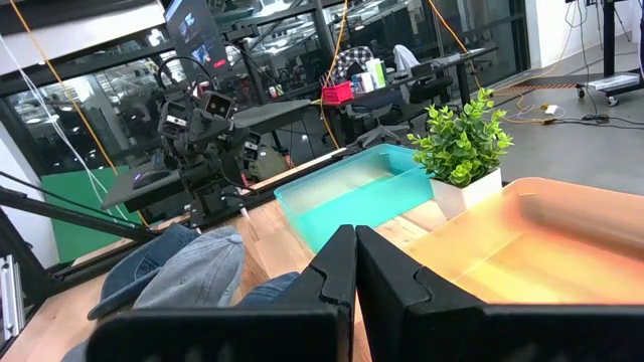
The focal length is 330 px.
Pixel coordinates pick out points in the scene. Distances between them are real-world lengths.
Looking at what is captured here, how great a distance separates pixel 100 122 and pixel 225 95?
127.00 inches

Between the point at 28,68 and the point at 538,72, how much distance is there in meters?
5.964

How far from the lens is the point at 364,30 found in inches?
152.82

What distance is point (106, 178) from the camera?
2.958 m

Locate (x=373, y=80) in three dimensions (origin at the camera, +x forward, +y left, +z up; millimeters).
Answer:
(2660, -369, 819)

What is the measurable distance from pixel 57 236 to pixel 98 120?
3.699 feet

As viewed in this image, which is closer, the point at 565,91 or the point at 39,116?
the point at 39,116

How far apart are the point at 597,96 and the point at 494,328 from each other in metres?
4.478

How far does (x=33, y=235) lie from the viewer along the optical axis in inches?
100.71

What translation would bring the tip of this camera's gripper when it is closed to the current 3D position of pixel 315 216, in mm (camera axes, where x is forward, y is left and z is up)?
(367, 29, -32)

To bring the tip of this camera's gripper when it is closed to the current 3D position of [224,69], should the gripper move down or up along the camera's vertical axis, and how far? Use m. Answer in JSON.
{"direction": "up", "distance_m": 0.455}

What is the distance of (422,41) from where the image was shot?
4255mm

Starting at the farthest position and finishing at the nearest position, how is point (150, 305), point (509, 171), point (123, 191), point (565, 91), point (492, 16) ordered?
1. point (492, 16)
2. point (565, 91)
3. point (509, 171)
4. point (123, 191)
5. point (150, 305)

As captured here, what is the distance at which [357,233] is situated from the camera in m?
0.097

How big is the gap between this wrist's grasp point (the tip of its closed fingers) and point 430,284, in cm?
4.5

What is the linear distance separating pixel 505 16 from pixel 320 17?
10.012 feet

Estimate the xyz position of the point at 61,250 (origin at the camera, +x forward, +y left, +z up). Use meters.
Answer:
(2.712, 2.232, -0.580)

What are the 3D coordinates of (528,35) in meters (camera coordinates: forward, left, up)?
(4.795, -2.959, 2.160)

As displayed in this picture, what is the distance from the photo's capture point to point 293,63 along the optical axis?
3.653 meters

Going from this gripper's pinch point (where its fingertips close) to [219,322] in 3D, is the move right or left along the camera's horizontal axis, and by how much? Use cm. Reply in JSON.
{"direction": "left", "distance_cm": 2.2}

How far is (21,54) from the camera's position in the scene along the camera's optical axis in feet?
9.041

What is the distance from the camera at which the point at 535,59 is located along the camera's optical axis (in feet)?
15.720

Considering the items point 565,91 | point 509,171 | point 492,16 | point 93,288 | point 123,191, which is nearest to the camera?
point 93,288

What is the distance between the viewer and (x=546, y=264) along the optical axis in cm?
34.5

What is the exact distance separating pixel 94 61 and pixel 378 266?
385.0 cm

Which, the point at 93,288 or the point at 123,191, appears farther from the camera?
the point at 123,191
